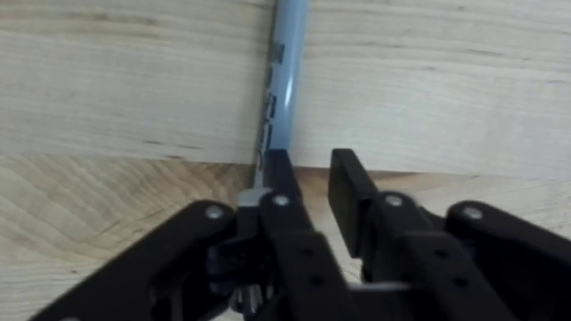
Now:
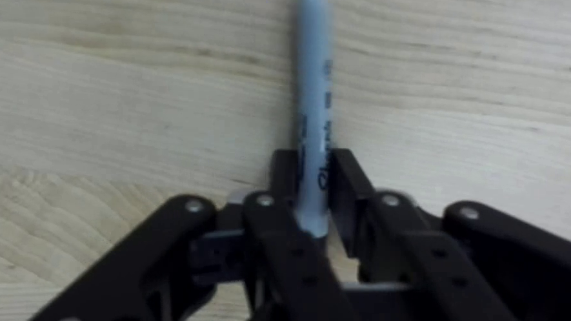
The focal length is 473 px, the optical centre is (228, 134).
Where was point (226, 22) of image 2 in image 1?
out of view
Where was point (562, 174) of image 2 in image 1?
[461, 109]
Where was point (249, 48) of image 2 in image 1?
[146, 9]
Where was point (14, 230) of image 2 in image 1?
out of view
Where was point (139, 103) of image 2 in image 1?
[41, 72]
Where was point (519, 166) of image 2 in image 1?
[421, 105]
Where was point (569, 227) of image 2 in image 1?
[472, 159]
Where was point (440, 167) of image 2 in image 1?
[347, 112]
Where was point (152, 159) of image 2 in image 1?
[62, 127]
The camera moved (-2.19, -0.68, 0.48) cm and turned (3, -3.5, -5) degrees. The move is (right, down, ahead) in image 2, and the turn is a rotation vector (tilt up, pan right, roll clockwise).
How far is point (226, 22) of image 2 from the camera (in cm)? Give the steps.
Match in image 1: out of view, so can't triangulate
Estimated depth ~ 15.9 cm
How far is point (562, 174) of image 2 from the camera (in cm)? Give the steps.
Match in image 1: (461, 109)
Lens distortion: small
Corrected for the turn = (461, 109) rotated by (-3, 3.5, 5) degrees = (498, 156)
Shift in x = 498 - 562 = -64 px
Pixels from centre = 498 - 228 = 270 px
Depth = (focal length * move right - pixels from centre * move ahead) / shift = (473 * (-2.19) - 270 * 0.48) / (-64) = (-1035.87 - 129.6) / (-64) = -1165.47 / (-64) = 18.2 cm
